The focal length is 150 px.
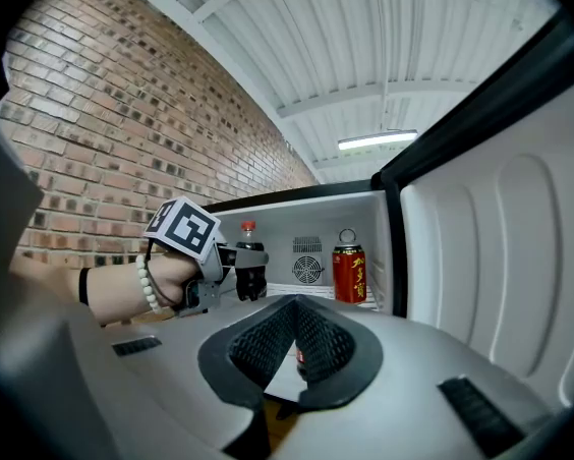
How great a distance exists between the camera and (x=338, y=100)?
1.32 meters

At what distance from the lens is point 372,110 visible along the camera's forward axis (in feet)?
4.78

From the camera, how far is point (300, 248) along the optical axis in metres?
0.46

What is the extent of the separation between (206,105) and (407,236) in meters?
1.13

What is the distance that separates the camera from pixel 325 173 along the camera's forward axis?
3.17 m

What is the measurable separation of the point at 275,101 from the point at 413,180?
6.488 ft

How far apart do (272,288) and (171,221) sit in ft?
1.06

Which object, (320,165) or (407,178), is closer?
(407,178)

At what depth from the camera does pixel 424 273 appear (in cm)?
10.9

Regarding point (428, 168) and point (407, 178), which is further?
point (407, 178)

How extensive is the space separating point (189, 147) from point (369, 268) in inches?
36.78

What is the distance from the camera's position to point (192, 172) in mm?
708

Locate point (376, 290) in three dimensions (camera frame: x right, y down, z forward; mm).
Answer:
(165, 116, 252)

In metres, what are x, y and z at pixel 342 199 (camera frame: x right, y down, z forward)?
(0.088, -0.048, 0.231)

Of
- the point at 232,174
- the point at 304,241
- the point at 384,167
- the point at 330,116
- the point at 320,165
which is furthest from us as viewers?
the point at 320,165

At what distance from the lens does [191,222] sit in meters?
0.19

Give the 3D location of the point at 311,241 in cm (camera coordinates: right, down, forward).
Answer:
(7.3, 3.5, 44.5)

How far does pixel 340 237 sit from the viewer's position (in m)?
0.41

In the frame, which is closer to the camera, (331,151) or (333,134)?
(333,134)

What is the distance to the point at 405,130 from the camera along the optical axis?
4.472ft

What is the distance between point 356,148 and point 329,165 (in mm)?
626

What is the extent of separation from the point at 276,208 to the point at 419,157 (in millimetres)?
223

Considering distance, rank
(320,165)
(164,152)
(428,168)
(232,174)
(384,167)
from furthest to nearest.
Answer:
(320,165)
(232,174)
(164,152)
(384,167)
(428,168)
